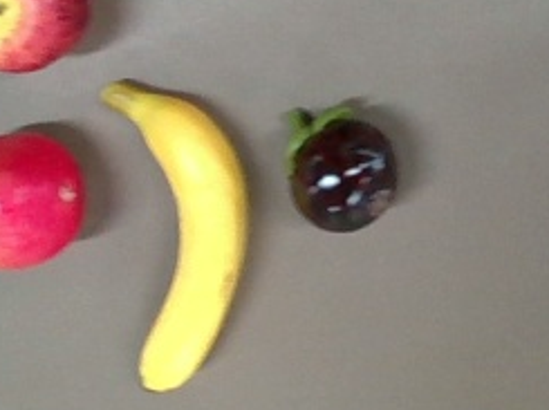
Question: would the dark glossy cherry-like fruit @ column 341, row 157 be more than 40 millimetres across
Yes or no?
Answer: yes

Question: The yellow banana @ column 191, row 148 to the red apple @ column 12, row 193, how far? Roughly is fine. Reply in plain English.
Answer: Straight line: 98 millimetres.

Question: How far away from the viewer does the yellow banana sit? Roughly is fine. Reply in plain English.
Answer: Approximately 474 millimetres.

